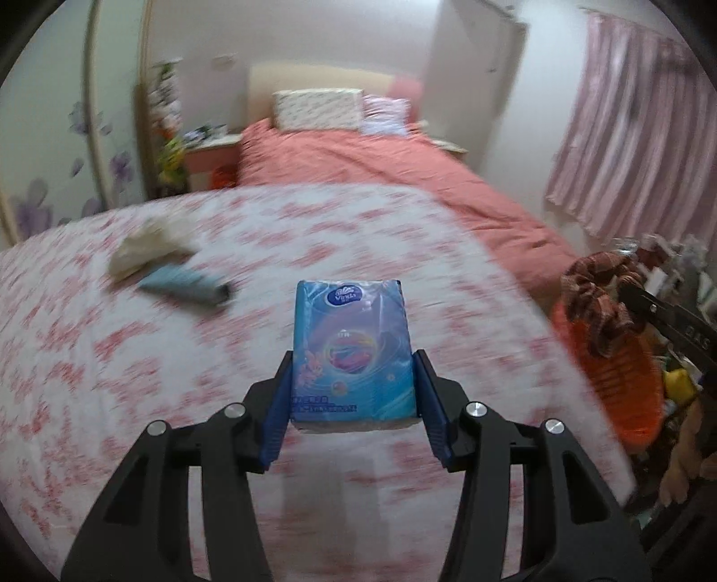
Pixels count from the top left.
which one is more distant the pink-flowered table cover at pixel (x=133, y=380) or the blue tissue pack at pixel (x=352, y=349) The pink-flowered table cover is the more distant one.
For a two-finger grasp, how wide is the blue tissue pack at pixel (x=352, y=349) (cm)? I'd say 4.8 centimeters.
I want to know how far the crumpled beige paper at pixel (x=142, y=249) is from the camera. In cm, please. 22.2 centimeters, roughly.
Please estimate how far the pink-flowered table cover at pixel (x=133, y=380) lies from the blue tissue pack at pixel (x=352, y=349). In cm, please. Just about 18.2 centimeters.
